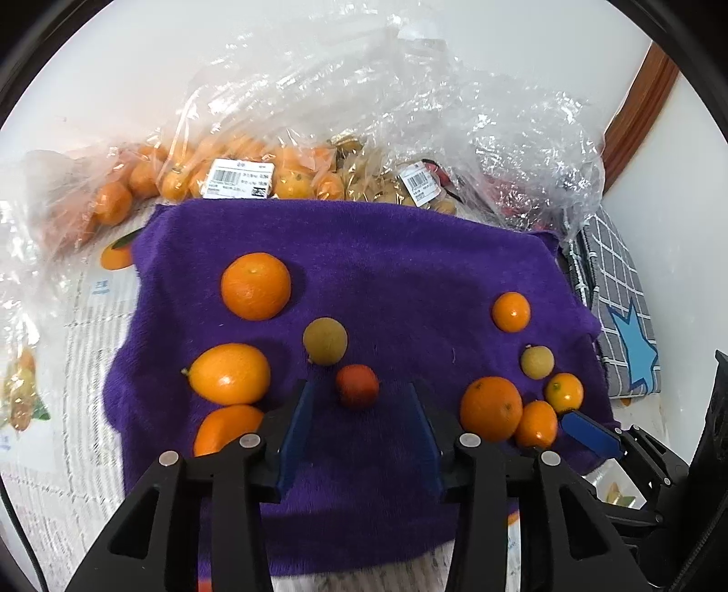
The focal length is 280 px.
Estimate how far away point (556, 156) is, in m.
0.197
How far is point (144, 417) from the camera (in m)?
0.095
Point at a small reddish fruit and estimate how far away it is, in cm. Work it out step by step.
Location: (357, 386)
Opposite edges: (357, 364), (357, 408)
Size in the image = 408 - 364 = 44 px
Actual size: about 2.3 cm
Distance = focal length * actual size / size in the image = 280 * 2.3 / 44 = 14.6 cm
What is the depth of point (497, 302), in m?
0.199
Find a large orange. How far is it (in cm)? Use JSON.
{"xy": [256, 286], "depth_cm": 14.3}
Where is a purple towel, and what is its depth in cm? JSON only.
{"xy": [364, 255], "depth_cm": 20.2}
